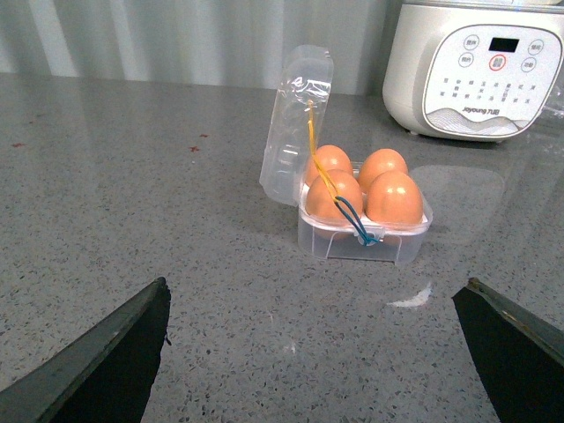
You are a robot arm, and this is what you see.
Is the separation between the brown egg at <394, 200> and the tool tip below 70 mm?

no

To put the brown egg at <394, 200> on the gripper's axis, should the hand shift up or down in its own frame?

down

